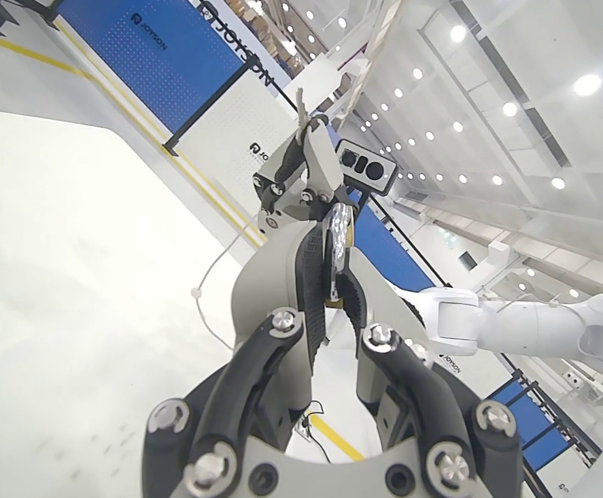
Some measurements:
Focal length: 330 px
estimated depth of the point at [282, 126] = 3.18 meters
the point at [420, 101] camera range = 5.73 meters
3D distance between the point at [34, 112] and the point at [32, 318] = 2.09 meters
the point at [34, 112] vs the point at [32, 318] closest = the point at [32, 318]
range the point at [420, 101] to the point at [472, 28] = 1.78 meters
closer: the point at [472, 28] or the point at [114, 127] = the point at [114, 127]
the point at [282, 126] to the point at [362, 169] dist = 3.06 meters
